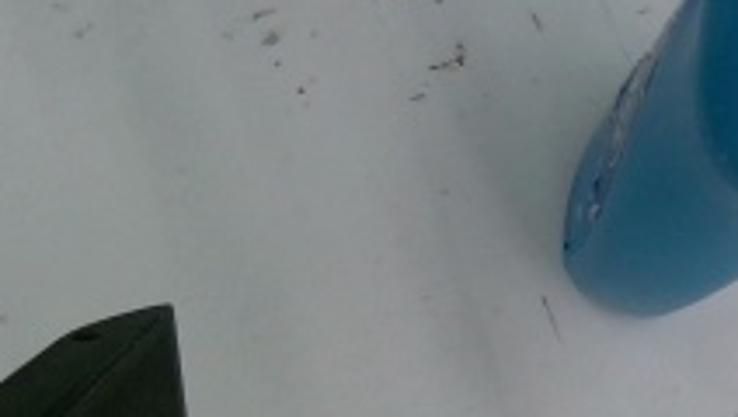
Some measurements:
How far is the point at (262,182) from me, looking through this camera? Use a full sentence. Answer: Seen from the camera, the point at (262,182) lies at a depth of 272 millimetres.
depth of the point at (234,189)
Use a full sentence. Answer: The point at (234,189) sits 273 millimetres from the camera.
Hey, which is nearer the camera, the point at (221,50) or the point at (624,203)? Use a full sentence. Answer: For the point at (221,50) versus the point at (624,203), closer to the camera is the point at (624,203).
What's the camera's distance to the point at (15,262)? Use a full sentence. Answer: In camera coordinates, the point at (15,262) has a depth of 275 millimetres.
